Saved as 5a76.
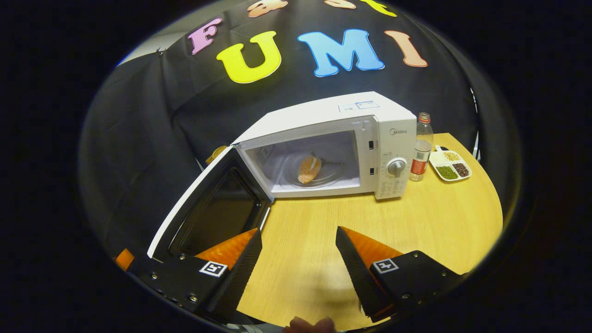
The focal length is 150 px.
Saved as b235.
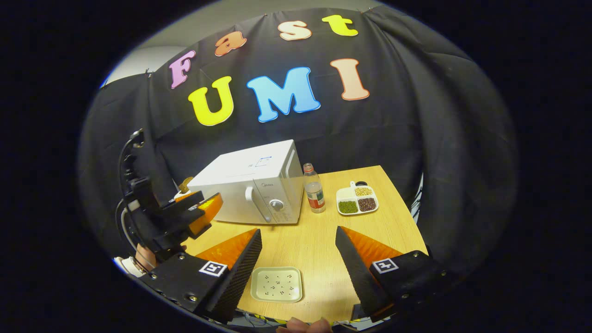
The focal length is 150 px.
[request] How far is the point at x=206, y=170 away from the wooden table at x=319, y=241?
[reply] 544 mm
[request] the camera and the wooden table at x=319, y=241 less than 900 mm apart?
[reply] yep
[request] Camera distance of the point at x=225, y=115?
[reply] 727 mm
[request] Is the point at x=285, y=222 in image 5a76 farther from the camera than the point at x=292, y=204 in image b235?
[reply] nope
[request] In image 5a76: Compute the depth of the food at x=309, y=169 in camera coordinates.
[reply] 440 mm
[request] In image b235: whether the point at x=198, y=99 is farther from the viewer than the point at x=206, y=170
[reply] yep
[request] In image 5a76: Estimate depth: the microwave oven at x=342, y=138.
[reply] 576 mm
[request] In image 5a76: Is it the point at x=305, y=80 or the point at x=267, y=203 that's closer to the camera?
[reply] the point at x=267, y=203
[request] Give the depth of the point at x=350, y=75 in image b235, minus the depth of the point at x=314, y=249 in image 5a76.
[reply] 256 mm
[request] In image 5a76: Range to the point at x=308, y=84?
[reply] 579 mm
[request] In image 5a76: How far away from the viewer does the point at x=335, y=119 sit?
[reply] 262 mm
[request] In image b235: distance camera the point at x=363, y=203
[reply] 492 mm
